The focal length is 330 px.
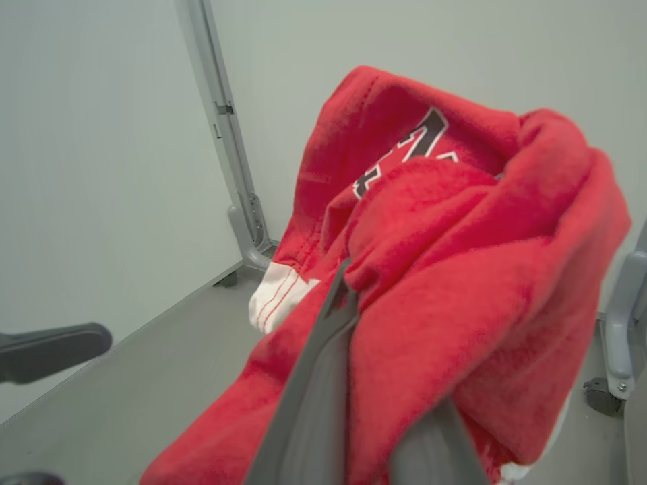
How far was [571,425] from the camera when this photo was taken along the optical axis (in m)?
0.526

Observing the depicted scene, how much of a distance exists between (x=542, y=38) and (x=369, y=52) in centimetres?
31.3

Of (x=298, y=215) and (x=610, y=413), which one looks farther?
(x=610, y=413)

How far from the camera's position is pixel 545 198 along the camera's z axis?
0.071 metres

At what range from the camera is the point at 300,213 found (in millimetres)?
161

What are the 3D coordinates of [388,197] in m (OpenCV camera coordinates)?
(0.019, -0.013, 0.097)

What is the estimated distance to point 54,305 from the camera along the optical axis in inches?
26.03

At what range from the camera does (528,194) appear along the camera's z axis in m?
0.071

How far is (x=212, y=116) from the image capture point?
835 mm

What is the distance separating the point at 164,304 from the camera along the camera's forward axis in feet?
2.786

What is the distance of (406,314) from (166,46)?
2.784 feet

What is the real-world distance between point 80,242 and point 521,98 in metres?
0.869

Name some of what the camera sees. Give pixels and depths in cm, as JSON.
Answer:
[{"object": "garment", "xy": [464, 269], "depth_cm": 7.0}]

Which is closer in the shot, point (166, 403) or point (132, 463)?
point (132, 463)

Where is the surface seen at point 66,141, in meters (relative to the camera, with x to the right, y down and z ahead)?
(-0.457, -0.180, 0.617)

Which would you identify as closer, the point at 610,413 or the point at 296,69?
the point at 610,413

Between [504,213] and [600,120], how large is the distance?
2.071 ft

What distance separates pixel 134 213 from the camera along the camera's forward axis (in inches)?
29.20
